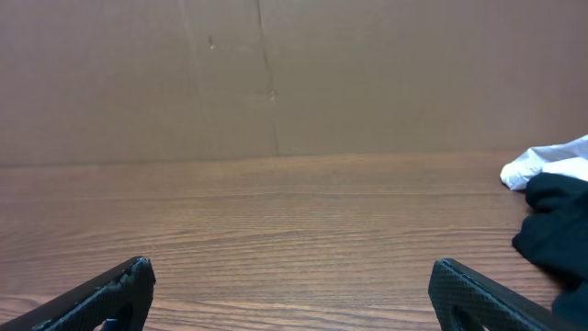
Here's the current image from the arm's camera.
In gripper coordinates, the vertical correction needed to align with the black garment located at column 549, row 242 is 13 cm down.
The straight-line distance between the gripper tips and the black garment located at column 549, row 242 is 35 cm.
